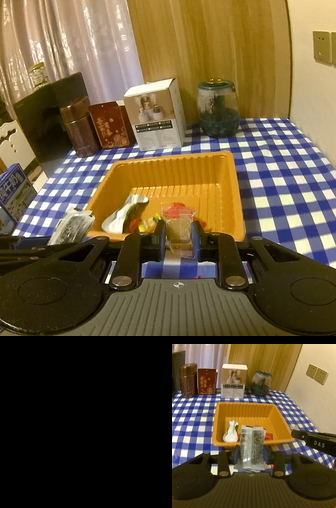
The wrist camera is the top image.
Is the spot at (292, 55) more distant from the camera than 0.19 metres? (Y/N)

Y

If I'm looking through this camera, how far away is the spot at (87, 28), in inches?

43.9 inches

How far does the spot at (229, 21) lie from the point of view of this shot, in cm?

44.5 centimetres

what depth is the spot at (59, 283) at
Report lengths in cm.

4.8 centimetres

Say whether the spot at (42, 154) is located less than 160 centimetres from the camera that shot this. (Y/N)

Y

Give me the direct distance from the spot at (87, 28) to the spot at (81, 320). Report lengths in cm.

167.5 centimetres

